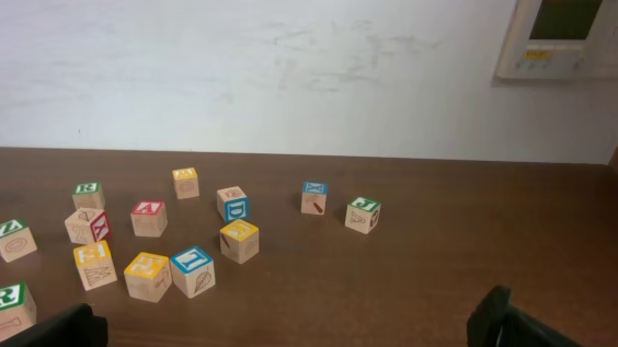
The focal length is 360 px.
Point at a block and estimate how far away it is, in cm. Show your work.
Position in the image: (191, 263)
Edges: (183, 251), (203, 291)
Size in the image = sqrt((203 - 183)**2 + (291 - 251)**2) = 45 px
True size ~ 4.3 cm
Distance = focal length * true size / size in the image = 360 * 4.3 / 45 = 34.4 cm
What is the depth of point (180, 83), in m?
0.583
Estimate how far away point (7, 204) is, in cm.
47.5
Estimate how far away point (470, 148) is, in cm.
63.0
